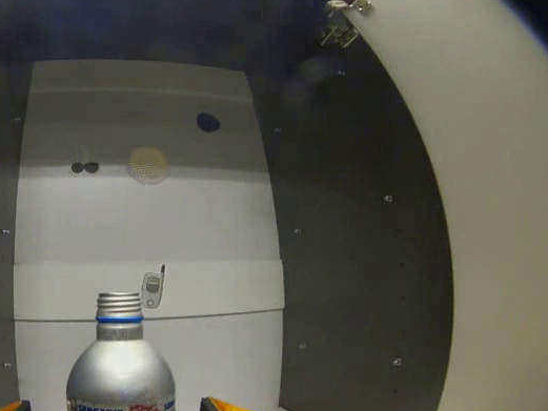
1. does the camera sit more than 60 cm from the point at (65, 126)
No.
2. does the camera sit more than 63 cm from the point at (79, 262)
No.
3. does the camera sit more than 20 cm from the point at (146, 191)
Yes.
4. does the camera sit more than 60 cm from the point at (267, 166)
No.
5. does the camera sit more than 80 cm from the point at (94, 249)
No.
